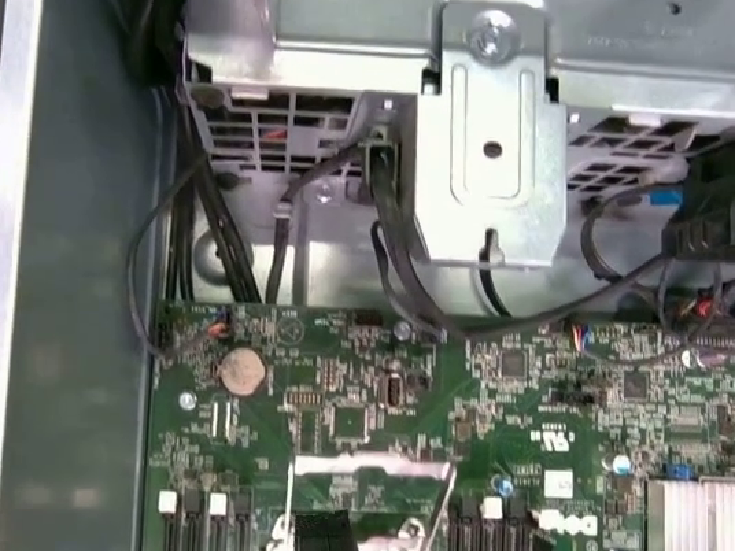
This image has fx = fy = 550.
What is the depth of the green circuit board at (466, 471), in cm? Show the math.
Real size ≈ 24.5 cm
Edges: (149, 455), (698, 484)
Apparent size = √((698 − 149)² + (484 − 455)²) = 550 px
Distance = focal length × real size / apparent size = 550 × 24.5 / 550 = 24.5 cm
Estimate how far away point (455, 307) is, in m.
0.26
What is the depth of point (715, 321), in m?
0.25
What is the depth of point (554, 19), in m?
0.17
